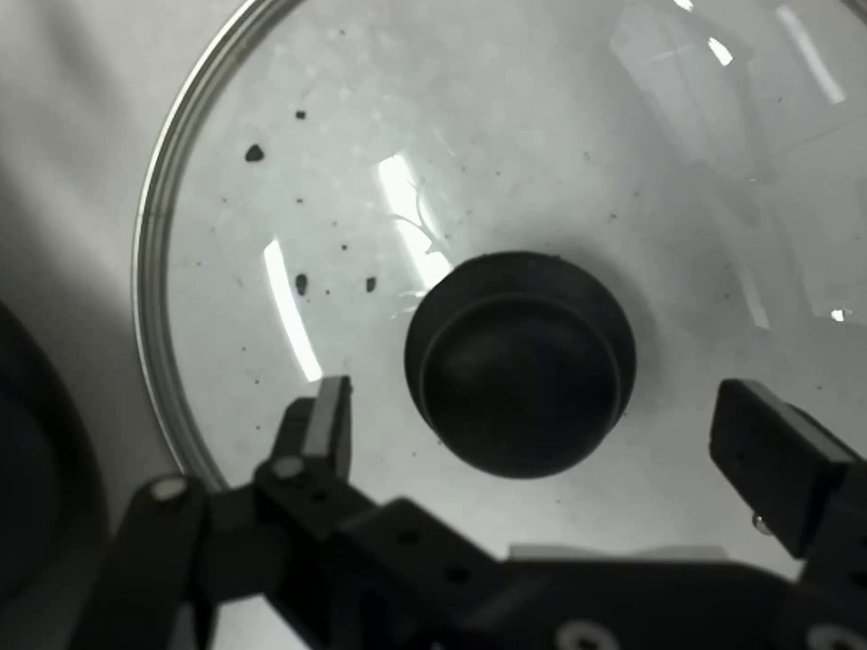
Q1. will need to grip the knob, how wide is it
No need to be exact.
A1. 6 centimeters

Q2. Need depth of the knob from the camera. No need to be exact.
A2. 16 centimeters

